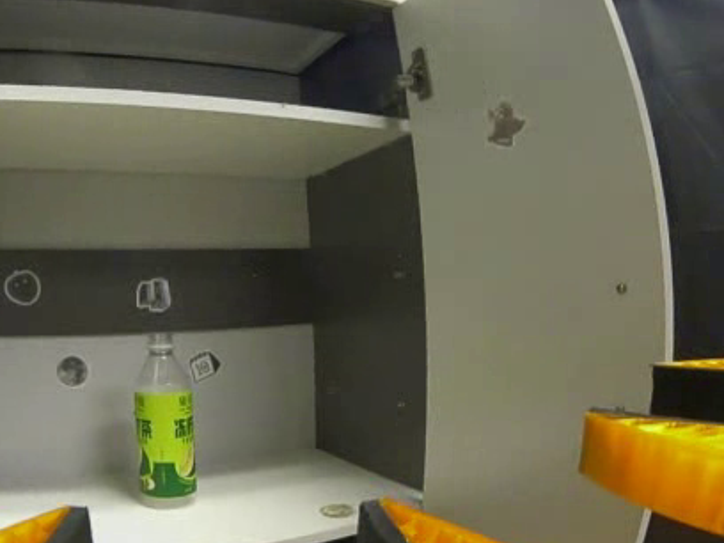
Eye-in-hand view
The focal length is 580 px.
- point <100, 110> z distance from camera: 44.2 cm
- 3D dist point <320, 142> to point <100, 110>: 25.6 cm
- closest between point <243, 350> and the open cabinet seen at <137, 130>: The open cabinet seen at <137, 130>
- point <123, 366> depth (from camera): 65.4 cm
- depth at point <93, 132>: 49.9 cm
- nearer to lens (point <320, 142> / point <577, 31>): Point <577, 31>
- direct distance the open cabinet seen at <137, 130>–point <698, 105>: 113.6 cm
